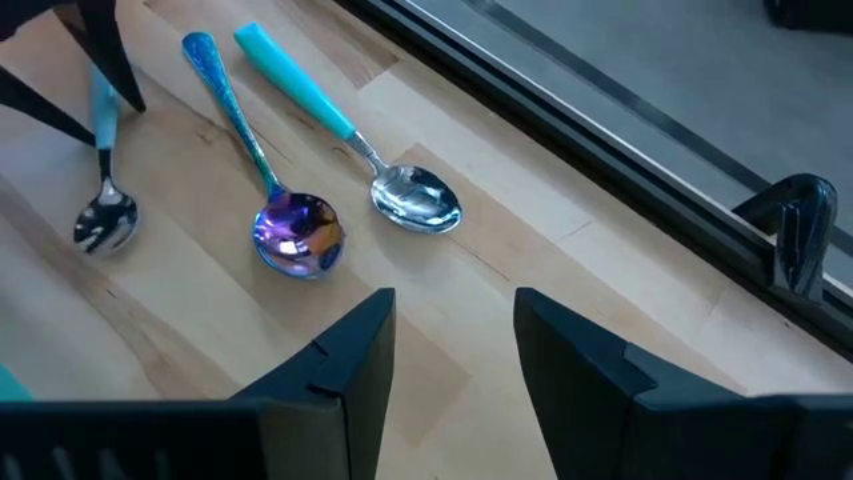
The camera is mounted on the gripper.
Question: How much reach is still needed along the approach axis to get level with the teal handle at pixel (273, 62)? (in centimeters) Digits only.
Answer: 19.8

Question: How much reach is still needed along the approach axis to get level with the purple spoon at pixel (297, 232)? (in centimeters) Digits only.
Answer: 10.0

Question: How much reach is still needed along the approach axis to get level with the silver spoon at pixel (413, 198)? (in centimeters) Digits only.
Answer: 13.0

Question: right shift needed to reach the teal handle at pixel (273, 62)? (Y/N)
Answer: N

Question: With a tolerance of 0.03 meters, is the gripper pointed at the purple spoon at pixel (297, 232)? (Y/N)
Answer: N

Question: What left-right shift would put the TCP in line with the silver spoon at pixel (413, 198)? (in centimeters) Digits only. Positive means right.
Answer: -1.7

